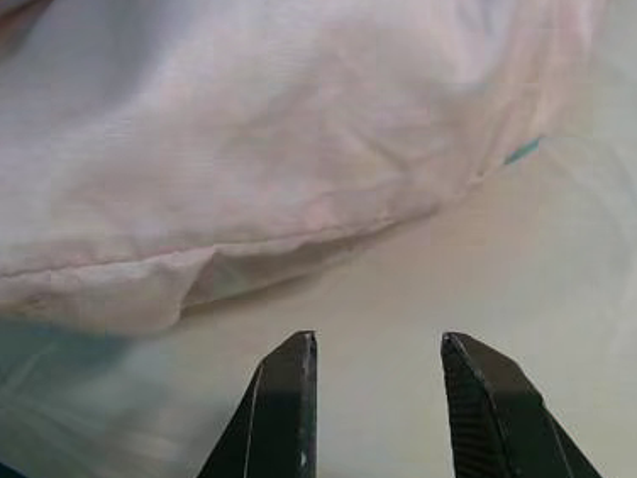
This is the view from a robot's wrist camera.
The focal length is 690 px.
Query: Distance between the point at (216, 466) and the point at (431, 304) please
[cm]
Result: around 16cm
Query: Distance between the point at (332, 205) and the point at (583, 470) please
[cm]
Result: around 10cm
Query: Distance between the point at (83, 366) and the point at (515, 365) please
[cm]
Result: around 19cm
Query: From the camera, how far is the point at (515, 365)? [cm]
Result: around 9cm
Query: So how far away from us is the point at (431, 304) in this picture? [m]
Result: around 0.23m
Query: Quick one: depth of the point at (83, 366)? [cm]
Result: around 24cm
